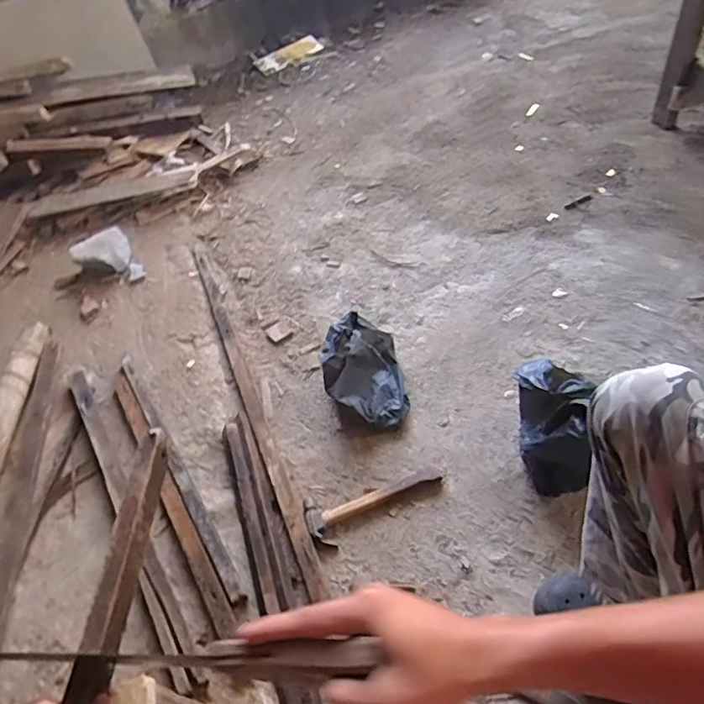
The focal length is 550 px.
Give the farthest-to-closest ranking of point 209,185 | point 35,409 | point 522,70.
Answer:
point 522,70, point 209,185, point 35,409

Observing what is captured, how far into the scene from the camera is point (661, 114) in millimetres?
1529

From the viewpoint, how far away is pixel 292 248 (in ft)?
4.617

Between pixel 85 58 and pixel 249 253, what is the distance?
0.975m

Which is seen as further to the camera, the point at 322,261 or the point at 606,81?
the point at 606,81

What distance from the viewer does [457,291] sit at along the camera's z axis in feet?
4.097

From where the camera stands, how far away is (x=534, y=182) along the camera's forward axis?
4.722ft

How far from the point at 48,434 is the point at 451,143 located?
1.287 m

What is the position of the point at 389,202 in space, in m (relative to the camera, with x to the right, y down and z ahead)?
(0.102, -0.407, 1.490)

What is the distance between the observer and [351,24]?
2.143 m

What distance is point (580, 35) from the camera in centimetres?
191.3

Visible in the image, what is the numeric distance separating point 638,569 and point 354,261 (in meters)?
0.960

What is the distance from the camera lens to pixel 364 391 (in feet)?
3.392

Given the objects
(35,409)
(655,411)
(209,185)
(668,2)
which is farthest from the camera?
(668,2)

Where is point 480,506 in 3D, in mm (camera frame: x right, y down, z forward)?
(219, 263, 925)

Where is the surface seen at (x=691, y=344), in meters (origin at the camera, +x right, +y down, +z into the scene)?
(0.670, -0.016, 1.076)

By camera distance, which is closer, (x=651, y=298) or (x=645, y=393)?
(x=645, y=393)

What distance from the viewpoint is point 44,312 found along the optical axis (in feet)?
4.411

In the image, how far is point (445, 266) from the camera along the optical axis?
1.309 m

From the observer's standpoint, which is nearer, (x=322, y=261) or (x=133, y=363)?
(x=133, y=363)

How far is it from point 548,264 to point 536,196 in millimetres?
237

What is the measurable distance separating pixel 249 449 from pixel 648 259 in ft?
3.146

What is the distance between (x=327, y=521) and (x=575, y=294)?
72.7 cm
